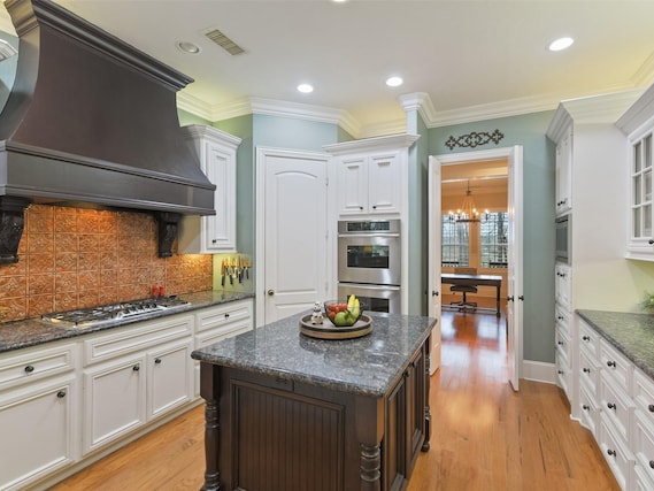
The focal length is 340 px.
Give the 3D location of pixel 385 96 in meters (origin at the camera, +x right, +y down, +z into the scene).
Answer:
(0.62, -1.57, 3.55)

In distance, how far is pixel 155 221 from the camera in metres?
3.32

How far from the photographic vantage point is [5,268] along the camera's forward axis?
2314mm

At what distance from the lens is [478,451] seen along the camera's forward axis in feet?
7.68

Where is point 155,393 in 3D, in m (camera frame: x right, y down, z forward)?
(-1.30, 1.13, 2.64)

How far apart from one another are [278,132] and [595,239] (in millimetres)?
3150

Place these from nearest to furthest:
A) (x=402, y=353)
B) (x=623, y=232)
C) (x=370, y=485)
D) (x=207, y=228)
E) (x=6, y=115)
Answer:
(x=370, y=485), (x=402, y=353), (x=6, y=115), (x=623, y=232), (x=207, y=228)

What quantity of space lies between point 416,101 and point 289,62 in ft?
4.53

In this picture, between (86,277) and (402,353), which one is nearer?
(402,353)

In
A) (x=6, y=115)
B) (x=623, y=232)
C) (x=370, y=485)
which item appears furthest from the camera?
(x=623, y=232)

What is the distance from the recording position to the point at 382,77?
10.4 feet

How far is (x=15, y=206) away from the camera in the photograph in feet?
6.98

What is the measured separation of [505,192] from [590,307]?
20.6ft

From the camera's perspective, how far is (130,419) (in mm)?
2473

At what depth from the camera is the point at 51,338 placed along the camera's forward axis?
2030mm

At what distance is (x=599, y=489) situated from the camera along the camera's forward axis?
1.95 m

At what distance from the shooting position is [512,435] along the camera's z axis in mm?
2521

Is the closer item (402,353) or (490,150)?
(402,353)

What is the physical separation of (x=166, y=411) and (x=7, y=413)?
102 centimetres

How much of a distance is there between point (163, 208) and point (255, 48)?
1.48 metres

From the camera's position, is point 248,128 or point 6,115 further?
point 248,128

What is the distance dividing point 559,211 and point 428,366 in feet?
7.17

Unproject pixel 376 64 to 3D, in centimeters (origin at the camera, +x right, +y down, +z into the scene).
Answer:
(43, -157, 294)
